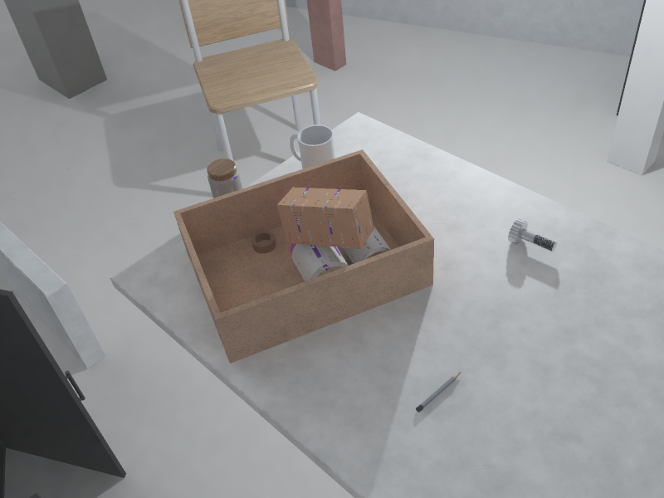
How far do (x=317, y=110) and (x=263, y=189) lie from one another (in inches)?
56.45

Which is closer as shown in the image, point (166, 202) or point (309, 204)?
point (309, 204)

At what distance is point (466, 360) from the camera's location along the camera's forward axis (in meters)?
1.139

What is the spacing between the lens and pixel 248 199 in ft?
4.392

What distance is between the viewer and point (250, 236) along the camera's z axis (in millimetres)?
1402

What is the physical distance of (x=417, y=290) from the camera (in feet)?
4.122

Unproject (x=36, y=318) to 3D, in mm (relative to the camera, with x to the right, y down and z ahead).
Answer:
(-1089, 255, 2491)

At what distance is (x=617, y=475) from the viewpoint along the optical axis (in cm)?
97.5

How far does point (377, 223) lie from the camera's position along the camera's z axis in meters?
1.396

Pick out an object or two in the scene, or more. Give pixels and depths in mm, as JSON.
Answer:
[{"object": "mug", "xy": [314, 152], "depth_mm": 1443}, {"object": "bolt", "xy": [528, 236], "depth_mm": 1293}, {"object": "pencil", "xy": [436, 393], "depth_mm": 1090}]

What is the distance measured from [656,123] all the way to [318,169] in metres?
1.784

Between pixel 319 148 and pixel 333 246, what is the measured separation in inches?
11.03

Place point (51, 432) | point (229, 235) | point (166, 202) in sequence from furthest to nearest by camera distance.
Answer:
point (166, 202), point (51, 432), point (229, 235)

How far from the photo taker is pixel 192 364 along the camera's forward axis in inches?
89.61

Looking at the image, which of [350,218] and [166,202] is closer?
[350,218]

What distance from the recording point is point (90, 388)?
7.365ft

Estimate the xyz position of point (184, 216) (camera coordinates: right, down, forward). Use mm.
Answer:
(-284, -63, 1303)

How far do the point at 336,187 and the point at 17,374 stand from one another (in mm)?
957
